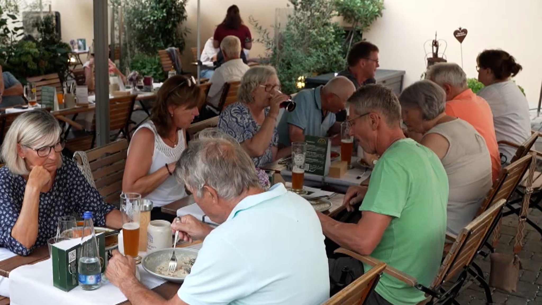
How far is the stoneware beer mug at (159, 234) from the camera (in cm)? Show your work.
Opposite edges: (159, 219), (159, 250)
True size ≈ 11.9 cm
Size in the image = 250 - 219 = 31 px
Focal length ≈ 640 px
Depth = focal length * true size / size in the image = 640 * 11.9 / 31 = 245.7 cm
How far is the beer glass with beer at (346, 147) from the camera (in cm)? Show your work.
Opposite edges: (348, 121), (347, 167)
True size ≈ 31.4 cm
Size in the image = sqrt((348 - 347)^2 + (167 - 121)^2) = 46 px
Depth = focal length * true size / size in the image = 640 * 31.4 / 46 = 436.9 cm
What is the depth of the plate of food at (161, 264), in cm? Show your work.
Opposite edges: (141, 263), (194, 263)
True size ≈ 19.8 cm
Size in the image = 194 - 141 = 53 px
Depth = focal length * true size / size in the image = 640 * 19.8 / 53 = 239.1 cm
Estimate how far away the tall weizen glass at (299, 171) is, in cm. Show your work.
Opposite edges: (298, 141), (298, 193)
True size ≈ 29.5 cm
Size in the image = 193 - 141 = 52 px
Depth = focal length * true size / size in the image = 640 * 29.5 / 52 = 363.1 cm
